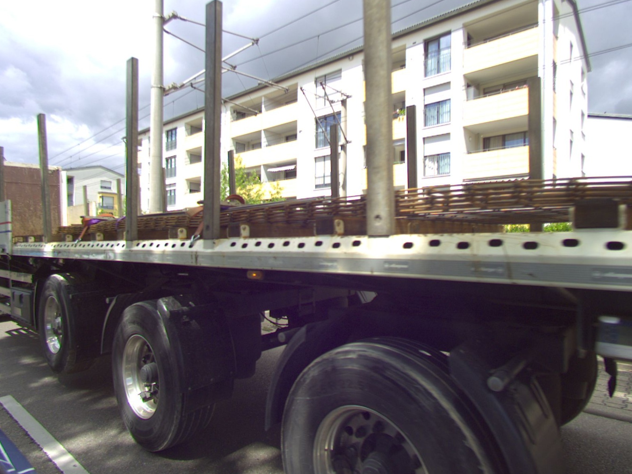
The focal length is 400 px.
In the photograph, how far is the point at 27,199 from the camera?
9914 mm

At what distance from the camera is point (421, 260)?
1560 mm

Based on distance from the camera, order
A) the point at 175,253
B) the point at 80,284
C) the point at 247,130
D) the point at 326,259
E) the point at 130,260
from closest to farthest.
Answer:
the point at 247,130, the point at 326,259, the point at 175,253, the point at 130,260, the point at 80,284

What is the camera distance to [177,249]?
223 cm

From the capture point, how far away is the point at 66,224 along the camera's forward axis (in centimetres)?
1058

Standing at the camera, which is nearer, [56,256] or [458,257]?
[458,257]

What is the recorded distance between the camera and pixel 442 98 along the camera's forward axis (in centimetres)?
125

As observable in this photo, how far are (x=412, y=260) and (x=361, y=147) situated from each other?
3.07 meters

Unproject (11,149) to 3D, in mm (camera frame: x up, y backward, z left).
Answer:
(1122, -5241, 4011)

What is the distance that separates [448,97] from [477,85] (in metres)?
0.09

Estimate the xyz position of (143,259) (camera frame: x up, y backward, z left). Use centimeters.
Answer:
(-14, -265, 114)

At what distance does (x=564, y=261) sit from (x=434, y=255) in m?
0.48

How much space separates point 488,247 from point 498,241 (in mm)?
119

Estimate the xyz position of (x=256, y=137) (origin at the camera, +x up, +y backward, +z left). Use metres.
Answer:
(0.49, -2.03, 0.30)

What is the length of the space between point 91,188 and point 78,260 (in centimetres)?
703

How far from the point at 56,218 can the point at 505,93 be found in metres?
11.7

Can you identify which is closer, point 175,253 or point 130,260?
point 175,253

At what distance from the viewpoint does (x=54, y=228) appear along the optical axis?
10.3 m

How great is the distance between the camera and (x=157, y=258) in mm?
2582

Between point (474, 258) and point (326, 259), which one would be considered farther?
point (326, 259)

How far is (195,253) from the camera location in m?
2.43

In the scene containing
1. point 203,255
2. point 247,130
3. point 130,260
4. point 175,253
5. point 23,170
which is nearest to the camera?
point 247,130

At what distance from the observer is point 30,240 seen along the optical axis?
541 centimetres
